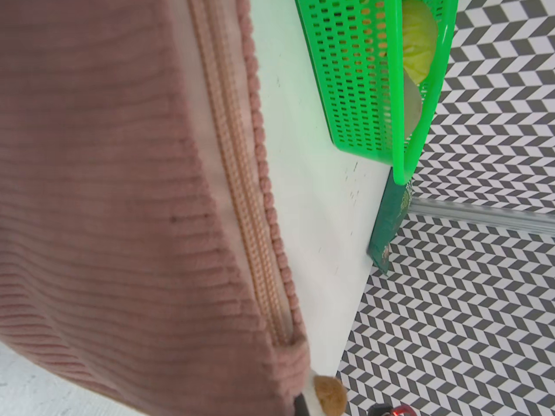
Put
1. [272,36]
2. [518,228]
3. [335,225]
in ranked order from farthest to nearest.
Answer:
[518,228], [335,225], [272,36]

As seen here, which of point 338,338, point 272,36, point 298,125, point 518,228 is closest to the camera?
point 272,36

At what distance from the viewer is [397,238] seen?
868mm

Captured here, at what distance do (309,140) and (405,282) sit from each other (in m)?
0.60

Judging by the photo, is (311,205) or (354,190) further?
(354,190)

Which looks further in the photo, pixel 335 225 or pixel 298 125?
pixel 335 225

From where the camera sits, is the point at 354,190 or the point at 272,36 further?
the point at 354,190

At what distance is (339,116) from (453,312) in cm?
63.4

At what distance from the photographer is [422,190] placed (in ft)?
2.90

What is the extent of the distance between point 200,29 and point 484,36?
59.3 cm

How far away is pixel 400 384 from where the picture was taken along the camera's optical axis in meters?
0.73

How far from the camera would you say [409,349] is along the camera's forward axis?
0.75m

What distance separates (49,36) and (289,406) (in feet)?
0.32

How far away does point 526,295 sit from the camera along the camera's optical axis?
2.404 ft

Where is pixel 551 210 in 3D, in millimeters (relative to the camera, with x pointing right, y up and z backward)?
(619, -8, -760)

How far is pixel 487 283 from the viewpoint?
0.76 meters

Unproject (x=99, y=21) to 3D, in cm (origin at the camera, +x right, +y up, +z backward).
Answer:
(-3.7, 3.6, -5.8)

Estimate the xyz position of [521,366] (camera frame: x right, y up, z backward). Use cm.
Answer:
(51.2, -31.9, -68.0)

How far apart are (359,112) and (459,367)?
66.0 centimetres

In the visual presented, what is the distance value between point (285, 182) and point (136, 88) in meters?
0.28

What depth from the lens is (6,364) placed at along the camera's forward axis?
0.13m

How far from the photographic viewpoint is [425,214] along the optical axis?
86.8cm

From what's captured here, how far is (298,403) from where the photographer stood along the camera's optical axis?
0.08 metres
